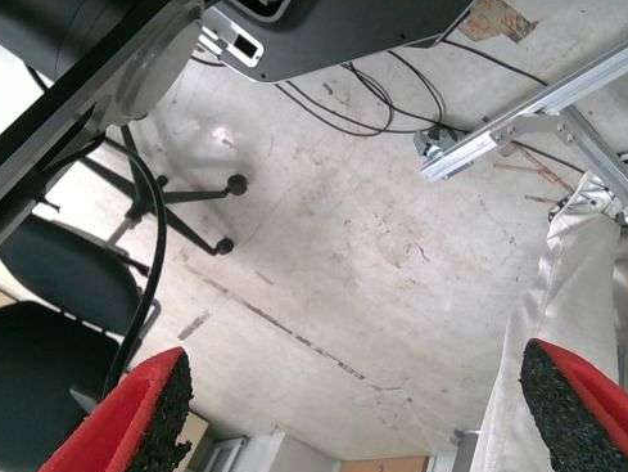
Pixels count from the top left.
Measure pixel (545, 376) to pixel (599, 34), straight line. Use centimeters. A rough figure will do. Spell it out.
One hundred seven centimetres
Tell me the depth offset from pixel (599, 34) to pixel (488, 90). Use centimeters. A rough figure will do. Spell it out.
Eighteen centimetres
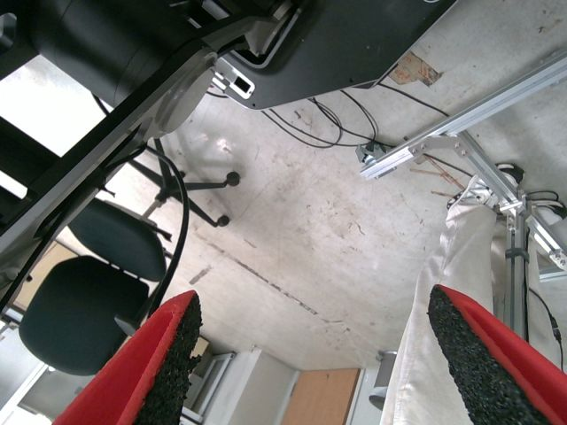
Measure pixel (63, 54) to pixel (493, 403), straight line. Use centimeters. A rough figure will do. Spell it out.
Forty-three centimetres
Tell me the depth offset from pixel (526, 322) to pixel (522, 143). Use centimeters. A rough figure will do. Spell it out.
Twenty-five centimetres
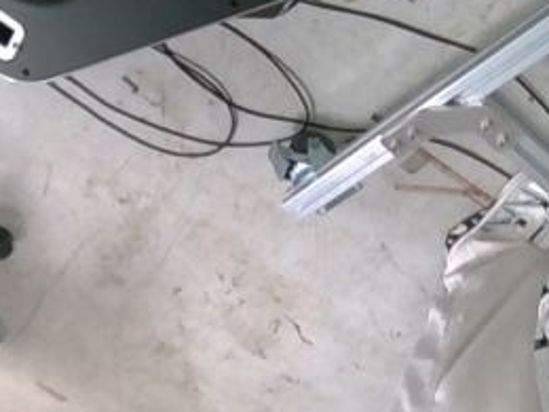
Measure pixel (131, 387) to pixel (364, 288), straight line. Use centimeters. A rough figure will do. Spell it out.
Seventy-seven centimetres
Tell me the depth offset from pixel (455, 214) to pixel (216, 406). Use centimeters. A rough figure will do. Spell it out.
Fifty-nine centimetres
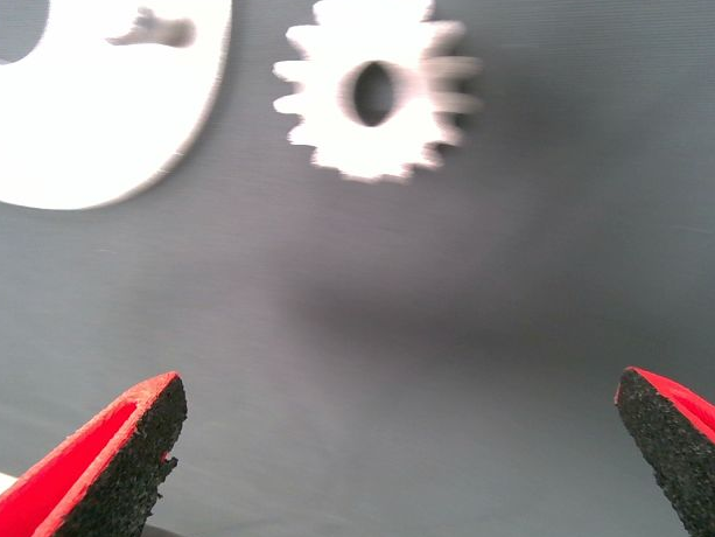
Measure pixel (51, 501) to pixel (540, 361), straight line. Use centimeters. A rough figure will do. Spell it out.
Fourteen centimetres
Tell me the depth offset from pixel (51, 501) to pixel (544, 98). Use centimeters. A rough figure will do. Spell it out.
Five centimetres
